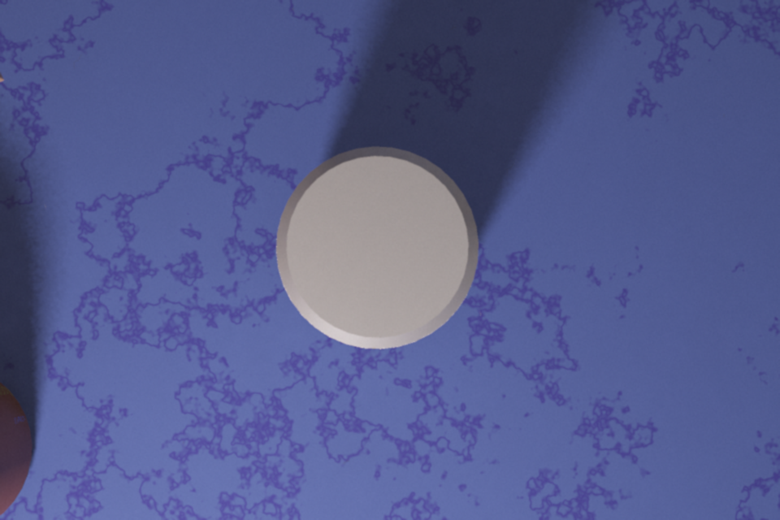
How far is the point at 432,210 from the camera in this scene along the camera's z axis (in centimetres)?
45.3

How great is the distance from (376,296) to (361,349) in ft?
0.369

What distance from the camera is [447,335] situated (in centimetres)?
56.1

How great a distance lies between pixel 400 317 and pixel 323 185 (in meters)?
0.055

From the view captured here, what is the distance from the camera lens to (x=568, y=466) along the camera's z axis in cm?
56.0

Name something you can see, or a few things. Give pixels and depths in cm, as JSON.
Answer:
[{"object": "can", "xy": [377, 247], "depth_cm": 45.2}]

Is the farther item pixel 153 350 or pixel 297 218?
pixel 153 350

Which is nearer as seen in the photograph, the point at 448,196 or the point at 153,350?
the point at 448,196

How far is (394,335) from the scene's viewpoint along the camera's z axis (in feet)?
1.480

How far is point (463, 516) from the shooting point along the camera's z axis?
55.8 centimetres

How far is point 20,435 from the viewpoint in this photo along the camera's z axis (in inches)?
21.11

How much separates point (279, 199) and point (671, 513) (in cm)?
22.6

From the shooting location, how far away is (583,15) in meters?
0.568

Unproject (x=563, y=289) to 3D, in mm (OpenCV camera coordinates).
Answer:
(78, 13, 563)

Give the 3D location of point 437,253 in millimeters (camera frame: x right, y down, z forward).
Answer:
(17, -2, 453)

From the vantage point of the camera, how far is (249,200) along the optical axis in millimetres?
563

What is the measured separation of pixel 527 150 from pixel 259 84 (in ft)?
0.410
